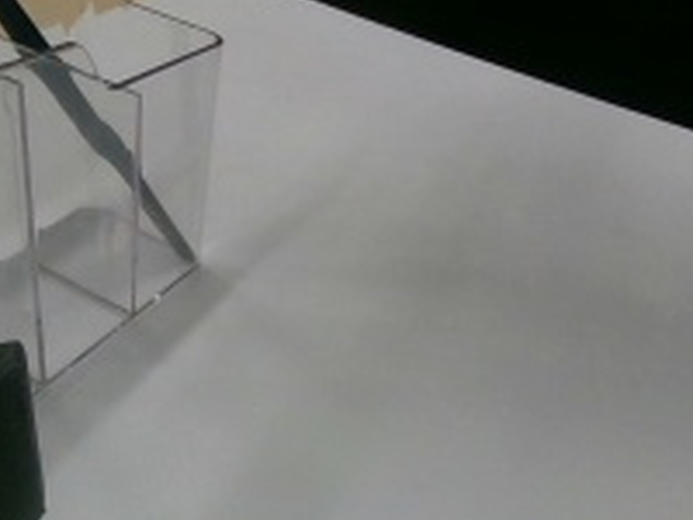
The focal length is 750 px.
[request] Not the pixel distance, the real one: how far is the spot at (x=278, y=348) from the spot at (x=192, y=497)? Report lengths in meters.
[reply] Around 0.068 meters
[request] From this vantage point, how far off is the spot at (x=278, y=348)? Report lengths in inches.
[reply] Around 10.0 inches
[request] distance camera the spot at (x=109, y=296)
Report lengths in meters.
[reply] Around 0.229 meters
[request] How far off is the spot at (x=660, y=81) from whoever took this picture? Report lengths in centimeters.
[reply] Around 92.3 centimeters
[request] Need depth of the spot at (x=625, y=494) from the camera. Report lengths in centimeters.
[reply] Around 22.9 centimeters
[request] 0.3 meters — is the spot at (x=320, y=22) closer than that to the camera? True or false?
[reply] False
